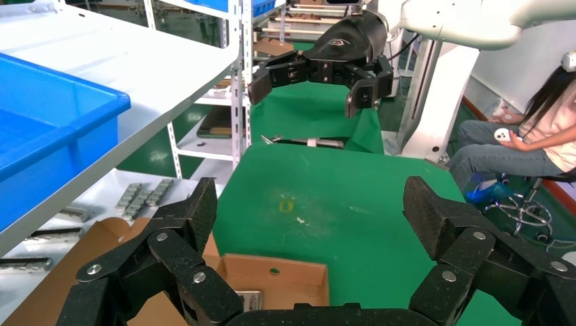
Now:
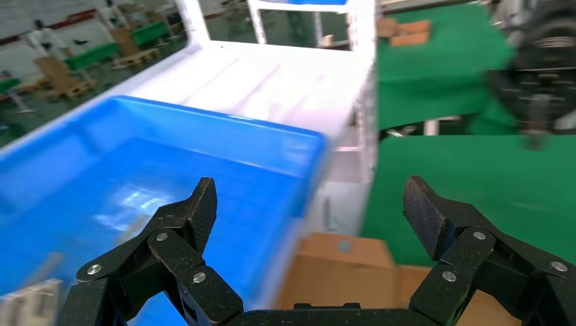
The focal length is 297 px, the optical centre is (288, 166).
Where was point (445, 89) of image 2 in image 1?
[323, 111]
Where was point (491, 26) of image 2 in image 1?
hidden
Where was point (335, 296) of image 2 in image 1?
hidden
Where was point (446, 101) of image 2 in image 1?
[324, 123]
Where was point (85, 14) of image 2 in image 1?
out of view
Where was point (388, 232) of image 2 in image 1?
[232, 225]
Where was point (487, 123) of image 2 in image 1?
[356, 146]
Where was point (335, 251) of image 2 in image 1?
hidden
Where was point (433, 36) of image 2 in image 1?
hidden
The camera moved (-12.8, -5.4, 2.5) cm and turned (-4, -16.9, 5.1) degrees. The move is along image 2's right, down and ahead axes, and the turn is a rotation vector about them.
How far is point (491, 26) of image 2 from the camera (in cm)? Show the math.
Match in image 1: hidden, so can't triangulate
Depth ≈ 138.5 cm
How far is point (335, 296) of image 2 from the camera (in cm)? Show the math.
Match in image 1: hidden, so can't triangulate
Depth ≈ 47.4 cm
